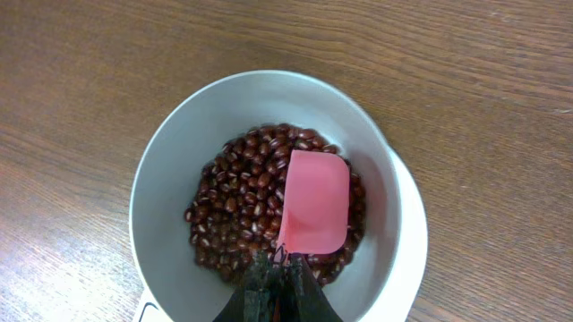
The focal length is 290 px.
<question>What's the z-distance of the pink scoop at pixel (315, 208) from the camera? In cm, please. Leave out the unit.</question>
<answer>10.9</answer>
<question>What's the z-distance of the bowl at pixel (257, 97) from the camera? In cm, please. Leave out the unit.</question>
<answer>14.5</answer>
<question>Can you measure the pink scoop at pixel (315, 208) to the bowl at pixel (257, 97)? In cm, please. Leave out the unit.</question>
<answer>6.6</answer>
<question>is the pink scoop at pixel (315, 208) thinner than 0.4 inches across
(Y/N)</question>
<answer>N</answer>
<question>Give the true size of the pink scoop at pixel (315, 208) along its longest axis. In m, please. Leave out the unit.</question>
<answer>0.041</answer>
